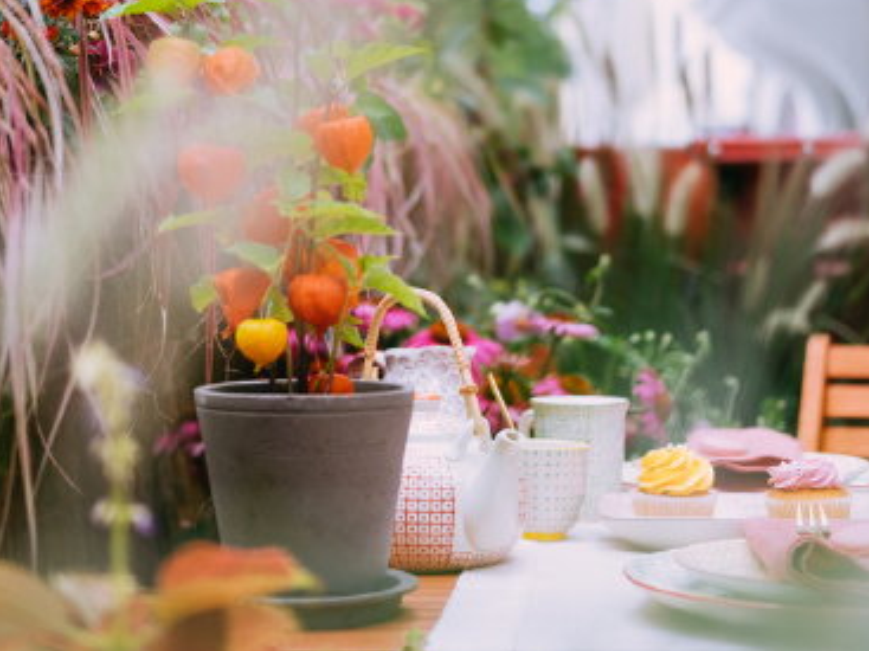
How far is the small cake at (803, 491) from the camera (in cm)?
128.5
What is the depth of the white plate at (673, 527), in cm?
126.8
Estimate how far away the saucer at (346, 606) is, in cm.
100.0
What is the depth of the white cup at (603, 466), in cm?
144.6
